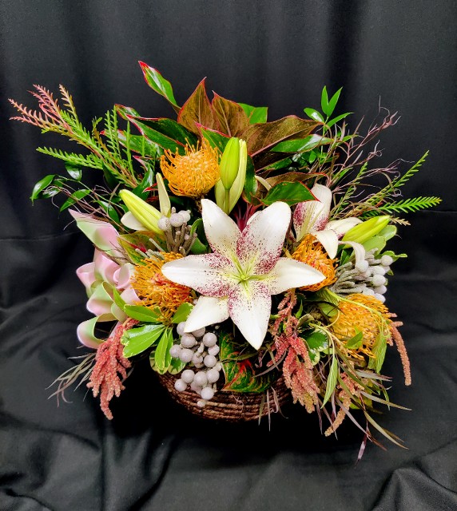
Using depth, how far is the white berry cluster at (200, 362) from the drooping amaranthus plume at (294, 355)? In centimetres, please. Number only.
10.7
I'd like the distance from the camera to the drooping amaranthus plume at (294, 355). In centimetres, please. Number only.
75.4
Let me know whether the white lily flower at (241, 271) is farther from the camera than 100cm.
no
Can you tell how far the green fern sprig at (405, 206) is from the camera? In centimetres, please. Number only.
90.5
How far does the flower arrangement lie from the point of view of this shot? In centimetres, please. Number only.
77.8
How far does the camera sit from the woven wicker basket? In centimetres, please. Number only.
82.8
